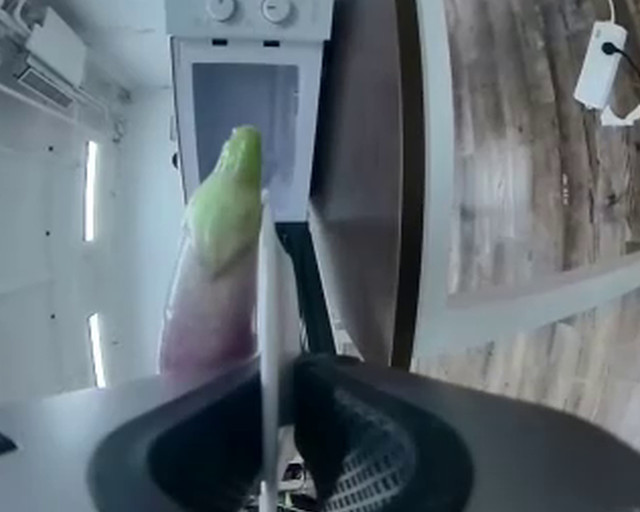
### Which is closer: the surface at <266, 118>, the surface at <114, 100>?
the surface at <266, 118>

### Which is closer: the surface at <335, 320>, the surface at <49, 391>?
the surface at <335, 320>

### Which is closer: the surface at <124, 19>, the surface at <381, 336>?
the surface at <381, 336>

